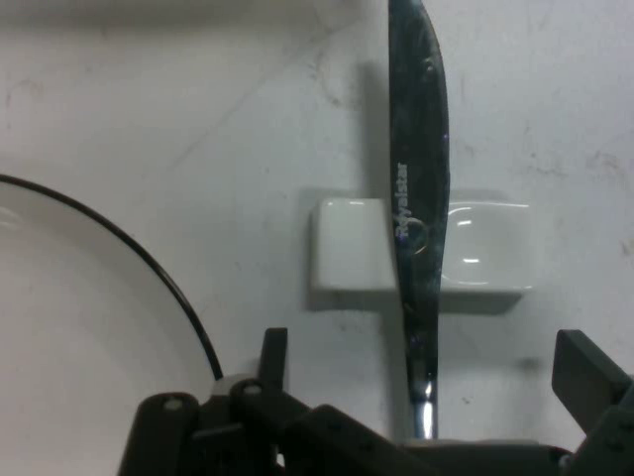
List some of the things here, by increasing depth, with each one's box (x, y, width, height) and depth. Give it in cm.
- black knife: [388, 0, 62, 439], 18.4 cm
- white ceramic rest: [311, 198, 223, 114], 18.9 cm
- white plate: [0, 181, 213, 295], 19.8 cm

